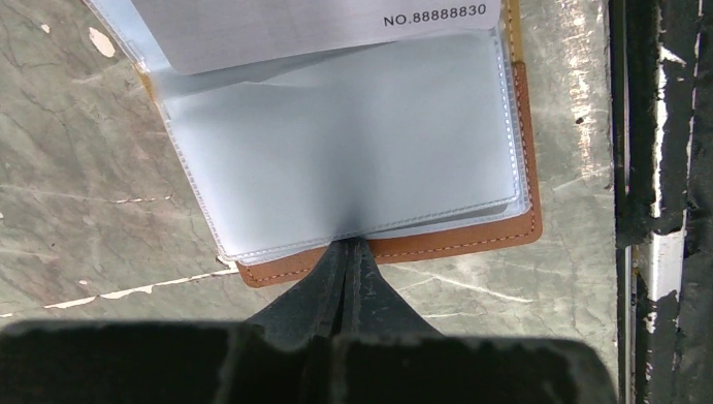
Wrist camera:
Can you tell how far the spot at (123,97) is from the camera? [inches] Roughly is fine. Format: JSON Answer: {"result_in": 5}
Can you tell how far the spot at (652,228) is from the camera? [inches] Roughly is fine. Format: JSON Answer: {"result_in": 6}
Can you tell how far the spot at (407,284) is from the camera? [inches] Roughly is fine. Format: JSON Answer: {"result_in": 6}
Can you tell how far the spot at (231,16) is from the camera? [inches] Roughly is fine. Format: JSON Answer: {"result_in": 4}
